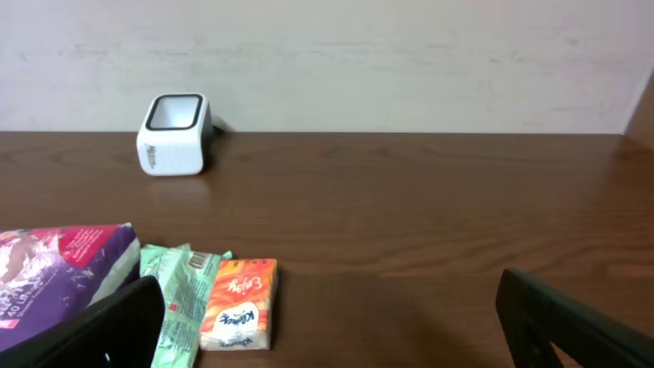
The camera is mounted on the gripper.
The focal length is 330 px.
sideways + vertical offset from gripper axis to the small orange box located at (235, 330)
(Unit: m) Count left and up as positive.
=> (0.065, -0.126)
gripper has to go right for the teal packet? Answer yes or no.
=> no
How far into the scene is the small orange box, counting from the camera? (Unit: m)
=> 0.239
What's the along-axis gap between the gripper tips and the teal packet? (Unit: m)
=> 0.153
